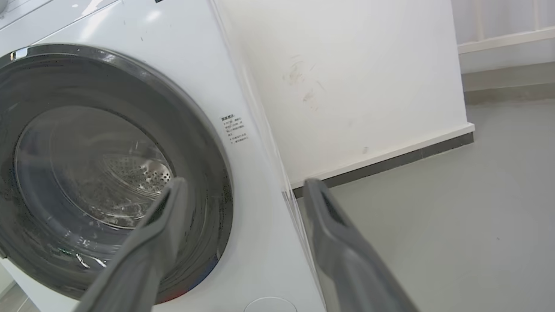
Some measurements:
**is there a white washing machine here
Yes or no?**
Yes

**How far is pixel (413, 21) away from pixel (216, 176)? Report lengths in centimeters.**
Approx. 87.9 cm

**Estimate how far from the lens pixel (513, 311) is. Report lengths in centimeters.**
Approx. 57.9 cm

